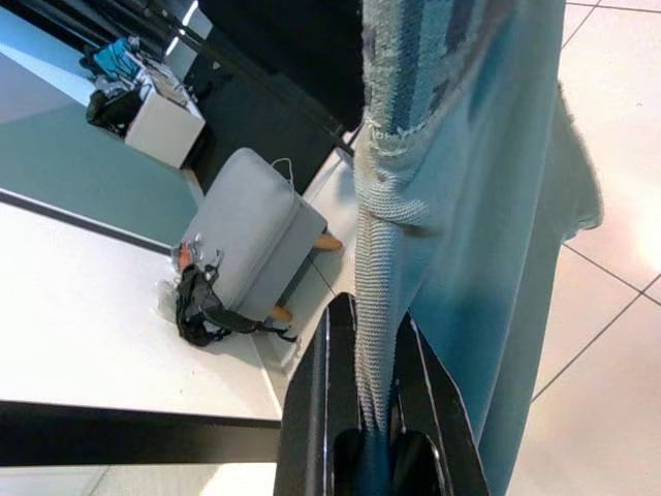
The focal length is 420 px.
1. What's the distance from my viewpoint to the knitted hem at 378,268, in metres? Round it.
0.07 m
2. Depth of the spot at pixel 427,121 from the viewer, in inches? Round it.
3 in
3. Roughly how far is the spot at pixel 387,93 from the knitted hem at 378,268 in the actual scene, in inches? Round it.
1 in
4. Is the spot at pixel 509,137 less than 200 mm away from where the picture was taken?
yep
